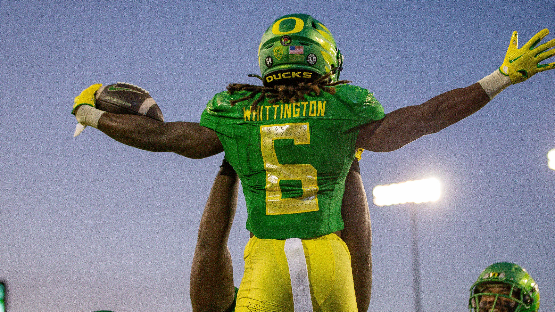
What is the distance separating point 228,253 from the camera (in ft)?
12.5

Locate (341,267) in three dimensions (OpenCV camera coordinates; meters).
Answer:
(0.34, 0.59, 3.03)

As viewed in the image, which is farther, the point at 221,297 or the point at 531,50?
the point at 221,297

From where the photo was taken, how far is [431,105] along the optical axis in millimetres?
3085

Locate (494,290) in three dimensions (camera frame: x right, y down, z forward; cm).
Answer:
(149, 93, 392)

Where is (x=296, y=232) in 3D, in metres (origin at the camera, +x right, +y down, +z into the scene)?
(0.10, 0.41, 3.06)

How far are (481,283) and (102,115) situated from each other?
9.17ft

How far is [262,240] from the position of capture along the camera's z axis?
3.12 meters

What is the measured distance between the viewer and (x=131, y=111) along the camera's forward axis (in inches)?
139

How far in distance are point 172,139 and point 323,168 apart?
2.99 feet

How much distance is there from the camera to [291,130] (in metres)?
3.06

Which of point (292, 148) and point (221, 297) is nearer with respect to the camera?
point (292, 148)

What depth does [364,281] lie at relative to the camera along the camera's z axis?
355cm

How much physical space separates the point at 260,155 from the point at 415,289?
1513cm

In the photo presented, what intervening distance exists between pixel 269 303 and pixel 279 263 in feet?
0.69

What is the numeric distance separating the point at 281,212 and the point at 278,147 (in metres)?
0.35

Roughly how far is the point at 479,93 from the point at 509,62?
24cm

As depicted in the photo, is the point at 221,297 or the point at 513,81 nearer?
the point at 513,81

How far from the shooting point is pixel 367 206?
12.1 feet

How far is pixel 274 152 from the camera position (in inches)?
121

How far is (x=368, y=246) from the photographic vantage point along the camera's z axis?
3.57 m
